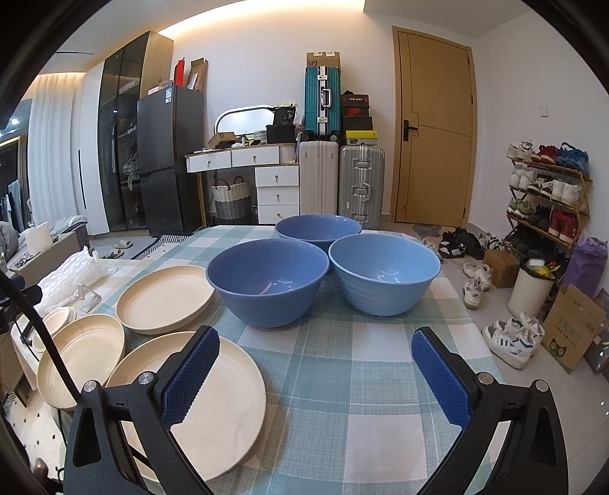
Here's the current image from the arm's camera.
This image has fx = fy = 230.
Input: What is the distance between the surface at <416, 86> and the surface at <425, 275>, measured point to point? In millimetres, please.
Output: Straight line: 2431 millimeters.
Input: distance camera the surface at <423, 226>
In millimetres, please.
Output: Approximately 2388 millimeters.
Input: Work out how far the surface at <416, 86> is from the camera's viewpoint. In millimetres, please.
Output: Somewhere near 1697 millimeters.
Input: Please report the distance between the lens and the surface at <285, 251>. In millimetres, please.
Output: I'd say 406 millimeters.
Input: Need depth of the surface at <425, 275> from the camera. In millimetres, please.
Output: Approximately 350 millimeters.
Input: What's the distance to the surface at <326, 336> from the camera position? In millimetres, please.
Output: 331 millimeters from the camera.
Input: Nearer to camera: the surface at <219, 431>, or the surface at <144, 308>?
Output: The closer one is the surface at <219, 431>.
